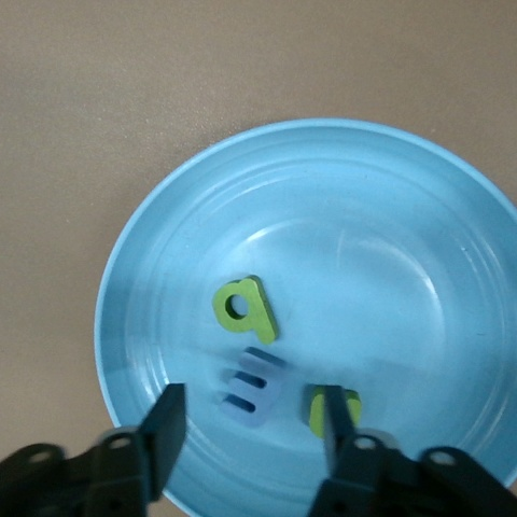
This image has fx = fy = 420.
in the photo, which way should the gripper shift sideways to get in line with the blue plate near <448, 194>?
Right.
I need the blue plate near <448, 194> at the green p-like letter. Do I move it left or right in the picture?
Left.
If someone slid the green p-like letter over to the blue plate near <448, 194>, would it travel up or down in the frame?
Up.
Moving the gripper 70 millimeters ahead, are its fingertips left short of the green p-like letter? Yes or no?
No.
